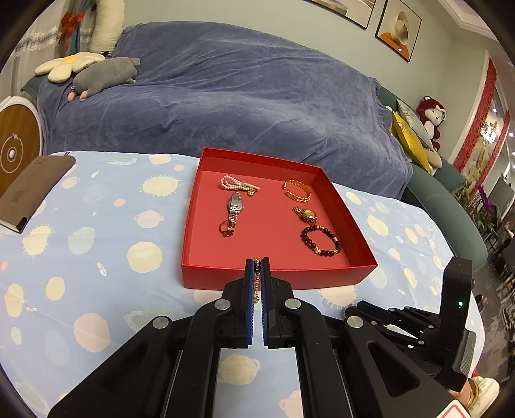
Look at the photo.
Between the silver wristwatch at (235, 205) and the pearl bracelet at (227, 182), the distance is 59 millimeters.
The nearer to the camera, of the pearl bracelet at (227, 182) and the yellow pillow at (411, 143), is the pearl bracelet.
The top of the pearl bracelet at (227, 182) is 16 millimeters above the work surface.
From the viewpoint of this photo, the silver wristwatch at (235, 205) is 297 millimeters away.
